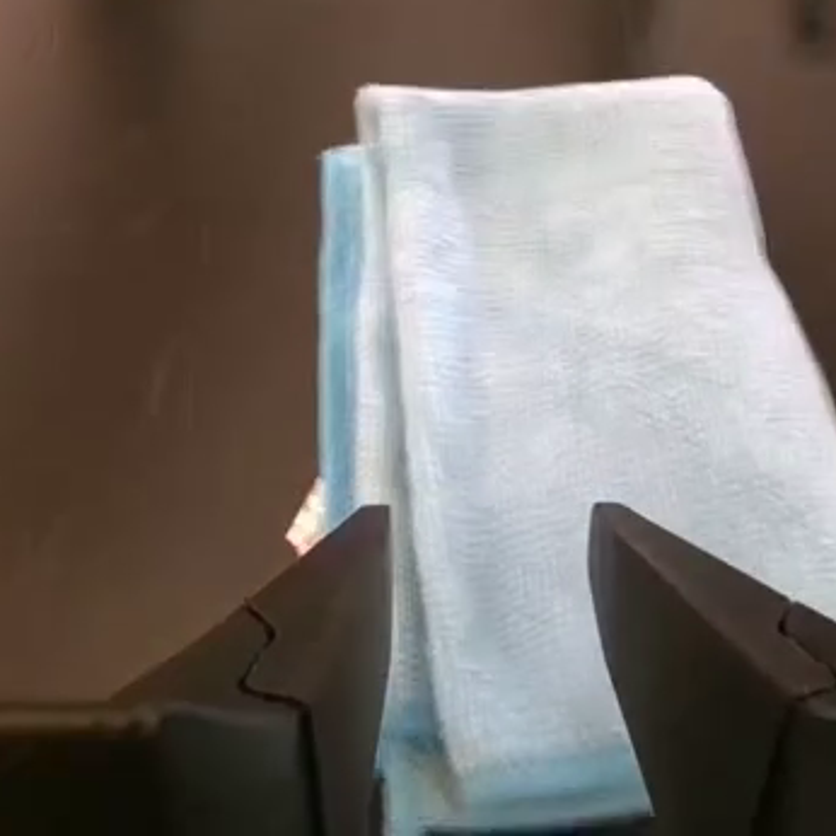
From the tips of the fingers, how far is it to the towel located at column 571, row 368 in inches?
Answer: approx. 2.2 inches
